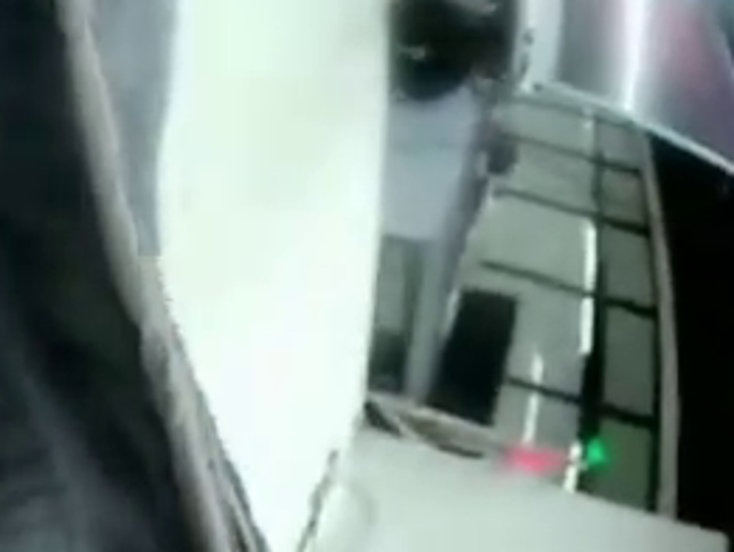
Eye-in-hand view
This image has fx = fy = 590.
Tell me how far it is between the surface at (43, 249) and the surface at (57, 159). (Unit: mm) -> 15
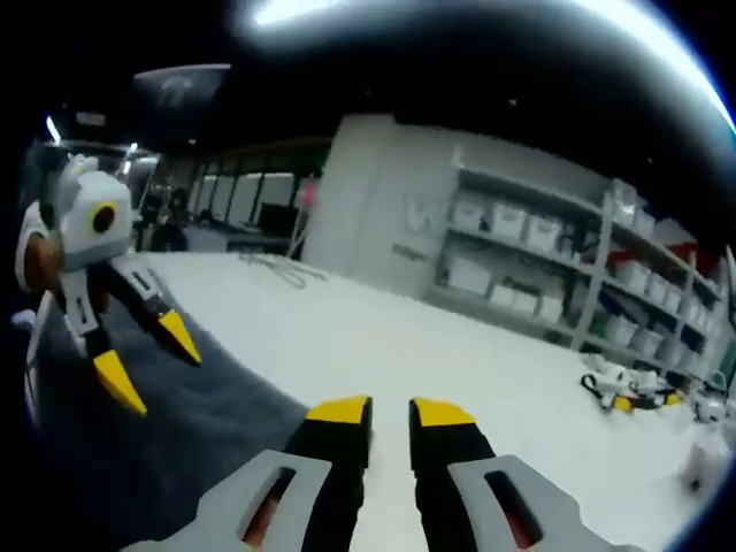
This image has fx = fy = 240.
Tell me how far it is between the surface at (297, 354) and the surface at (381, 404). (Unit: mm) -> 154
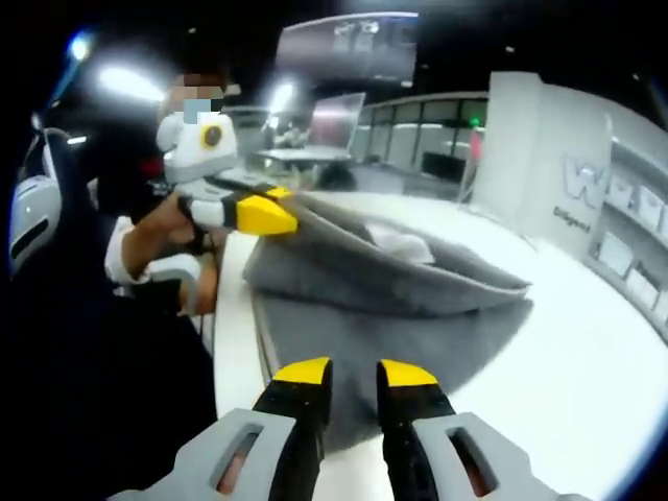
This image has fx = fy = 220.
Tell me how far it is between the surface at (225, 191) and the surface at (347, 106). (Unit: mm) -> 713
